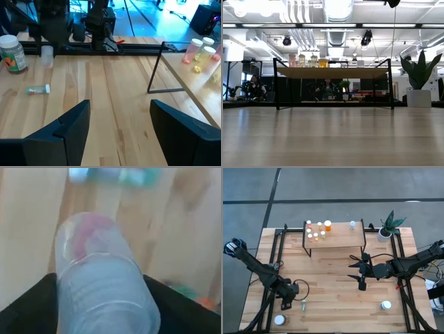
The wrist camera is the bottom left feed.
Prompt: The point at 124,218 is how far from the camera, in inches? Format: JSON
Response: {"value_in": 8.0}

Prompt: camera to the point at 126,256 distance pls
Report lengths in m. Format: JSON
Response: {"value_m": 0.098}

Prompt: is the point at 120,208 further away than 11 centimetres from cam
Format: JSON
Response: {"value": true}

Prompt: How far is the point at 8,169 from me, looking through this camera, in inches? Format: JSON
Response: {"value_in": 6.3}

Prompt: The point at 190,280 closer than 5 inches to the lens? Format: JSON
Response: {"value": false}

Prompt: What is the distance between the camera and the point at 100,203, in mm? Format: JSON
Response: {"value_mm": 192}

